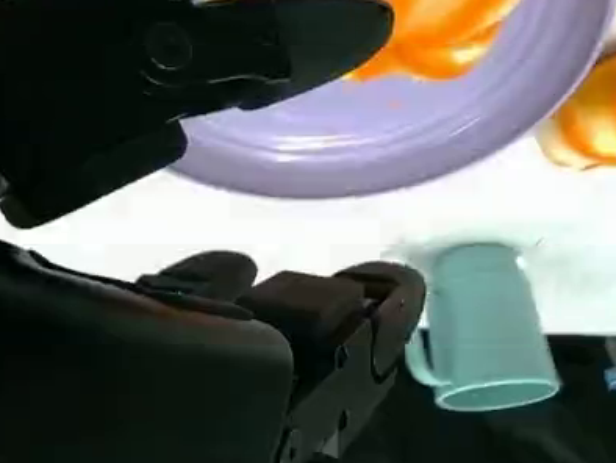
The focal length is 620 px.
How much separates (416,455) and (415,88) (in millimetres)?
676

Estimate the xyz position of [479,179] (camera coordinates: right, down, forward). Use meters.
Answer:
(0.095, -0.029, 0.340)

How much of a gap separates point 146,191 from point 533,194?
0.222 metres

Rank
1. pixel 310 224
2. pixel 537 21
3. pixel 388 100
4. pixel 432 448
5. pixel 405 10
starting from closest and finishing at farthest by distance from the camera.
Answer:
pixel 405 10, pixel 537 21, pixel 388 100, pixel 310 224, pixel 432 448

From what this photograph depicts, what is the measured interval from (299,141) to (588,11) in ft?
0.434

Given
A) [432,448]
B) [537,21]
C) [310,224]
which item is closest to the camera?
[537,21]

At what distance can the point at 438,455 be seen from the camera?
835 mm

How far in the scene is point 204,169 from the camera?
10.95 inches

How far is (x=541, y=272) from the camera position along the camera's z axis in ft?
1.506

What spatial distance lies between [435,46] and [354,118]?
0.093 meters

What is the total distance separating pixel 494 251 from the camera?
0.409 m

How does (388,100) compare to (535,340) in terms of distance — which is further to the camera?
(535,340)

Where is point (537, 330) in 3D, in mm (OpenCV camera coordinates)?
(145, 63, 392)

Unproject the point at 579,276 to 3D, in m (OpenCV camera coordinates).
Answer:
(0.207, 0.034, 0.469)

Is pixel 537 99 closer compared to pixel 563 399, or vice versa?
pixel 537 99

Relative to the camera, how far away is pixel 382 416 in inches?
32.53

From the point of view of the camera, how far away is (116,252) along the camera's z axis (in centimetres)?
39.2

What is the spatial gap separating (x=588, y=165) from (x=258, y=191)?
0.511ft

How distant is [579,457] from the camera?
0.895 m

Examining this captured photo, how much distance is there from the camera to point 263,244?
1.294 ft

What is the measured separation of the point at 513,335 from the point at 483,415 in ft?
1.774

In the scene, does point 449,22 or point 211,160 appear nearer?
point 449,22

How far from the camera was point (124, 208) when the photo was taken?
34.5 cm
